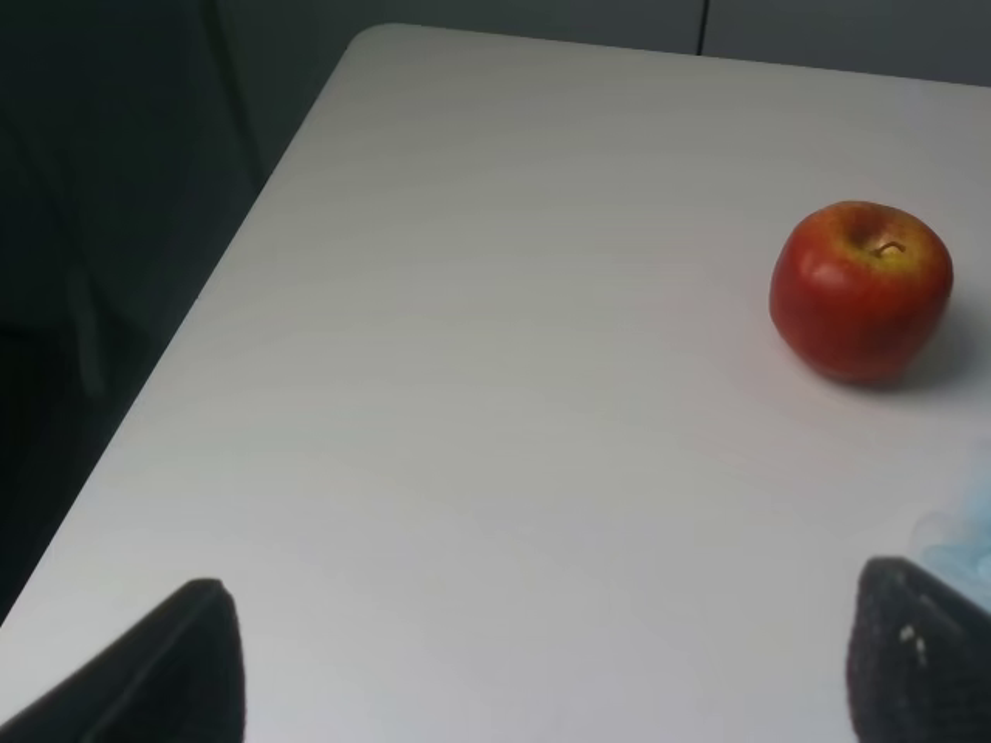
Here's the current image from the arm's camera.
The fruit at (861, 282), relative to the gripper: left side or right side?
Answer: Right.
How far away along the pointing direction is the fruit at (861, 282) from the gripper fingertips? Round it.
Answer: 30 centimeters.
